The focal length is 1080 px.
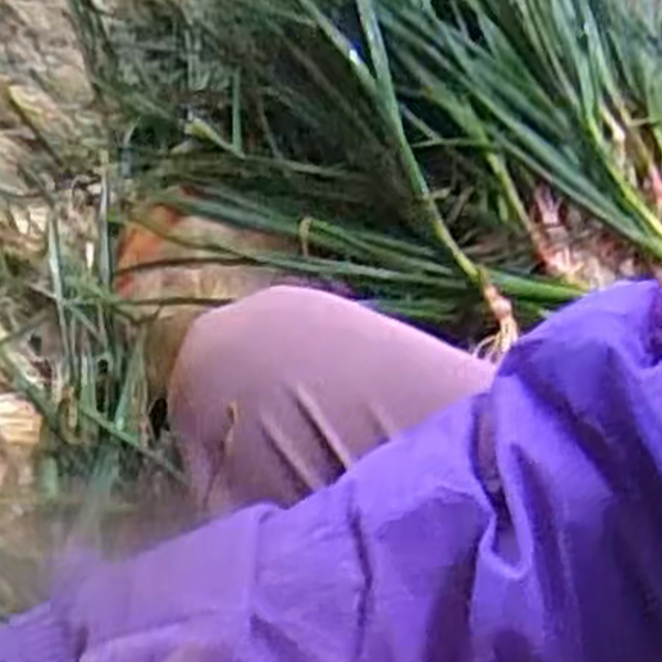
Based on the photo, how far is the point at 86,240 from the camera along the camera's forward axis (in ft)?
2.689

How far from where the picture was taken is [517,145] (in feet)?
2.401

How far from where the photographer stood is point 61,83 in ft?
3.130

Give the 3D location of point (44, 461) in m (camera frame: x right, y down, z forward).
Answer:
(-0.183, 0.084, 0.696)

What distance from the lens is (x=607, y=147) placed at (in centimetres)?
75.0

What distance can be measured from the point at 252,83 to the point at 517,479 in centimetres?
57.9

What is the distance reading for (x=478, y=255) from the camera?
719 mm

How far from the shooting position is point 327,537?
1.078 feet

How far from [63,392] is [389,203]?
0.254 meters

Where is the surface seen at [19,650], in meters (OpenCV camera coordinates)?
(-0.085, 0.087, 0.295)

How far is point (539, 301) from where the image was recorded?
0.692 metres

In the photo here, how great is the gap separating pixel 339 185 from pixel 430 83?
0.316 ft

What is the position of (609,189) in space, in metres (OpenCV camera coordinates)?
(0.188, -0.095, 0.722)

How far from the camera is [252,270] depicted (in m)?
0.762

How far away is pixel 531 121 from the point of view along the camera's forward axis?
73.2 cm

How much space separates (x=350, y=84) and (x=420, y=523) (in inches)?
21.11
